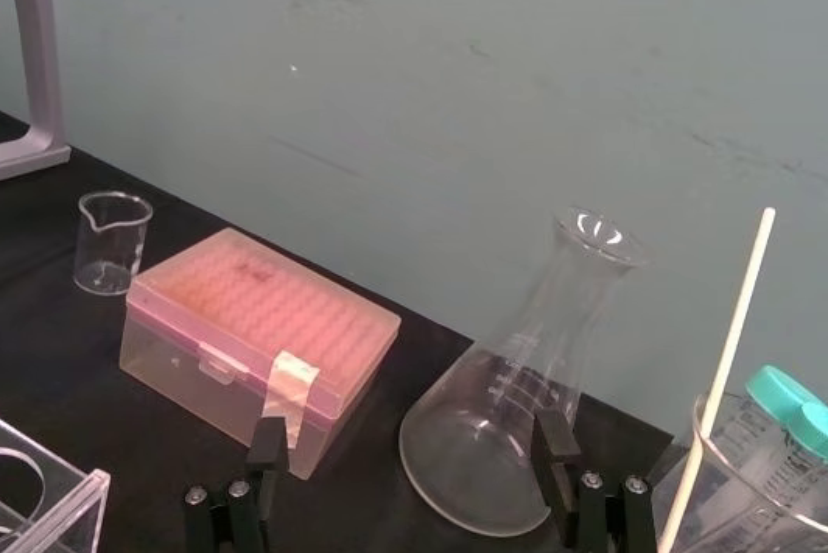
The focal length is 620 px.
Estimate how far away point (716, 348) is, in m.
0.62
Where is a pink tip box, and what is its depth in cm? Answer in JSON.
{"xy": [238, 332], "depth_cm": 27.9}
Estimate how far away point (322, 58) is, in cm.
67.5
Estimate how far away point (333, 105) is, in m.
0.69
